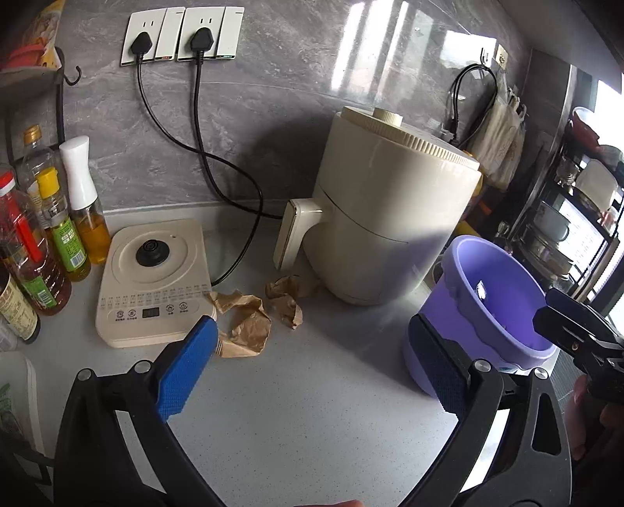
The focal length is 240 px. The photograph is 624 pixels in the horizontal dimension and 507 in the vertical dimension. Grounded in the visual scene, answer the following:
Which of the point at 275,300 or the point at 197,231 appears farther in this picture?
the point at 197,231

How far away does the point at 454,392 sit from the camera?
0.064 metres

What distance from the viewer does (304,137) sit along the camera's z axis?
0.382 metres

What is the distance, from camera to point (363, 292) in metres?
0.326

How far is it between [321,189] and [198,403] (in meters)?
0.314

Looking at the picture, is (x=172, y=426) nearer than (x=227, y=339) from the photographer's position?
Yes

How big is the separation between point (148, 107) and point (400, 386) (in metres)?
0.516

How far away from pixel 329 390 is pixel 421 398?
0.130 metres

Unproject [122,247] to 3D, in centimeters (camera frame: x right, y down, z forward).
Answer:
(-29.9, -0.5, 29.4)

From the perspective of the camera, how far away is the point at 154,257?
0.963 ft

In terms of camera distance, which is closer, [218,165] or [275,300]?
[275,300]

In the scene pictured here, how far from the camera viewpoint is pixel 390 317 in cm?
35.2

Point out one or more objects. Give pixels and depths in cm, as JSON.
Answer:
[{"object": "cream air fryer", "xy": [394, 218], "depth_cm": 25.4}, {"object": "purple bin", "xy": [495, 307], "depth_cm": 28.2}]

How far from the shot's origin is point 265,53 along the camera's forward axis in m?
0.261

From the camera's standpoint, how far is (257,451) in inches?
6.85

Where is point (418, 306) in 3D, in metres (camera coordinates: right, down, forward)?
(0.187, 0.098, 0.382)

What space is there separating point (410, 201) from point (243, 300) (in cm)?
22.1

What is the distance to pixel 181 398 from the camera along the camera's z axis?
0.226 ft
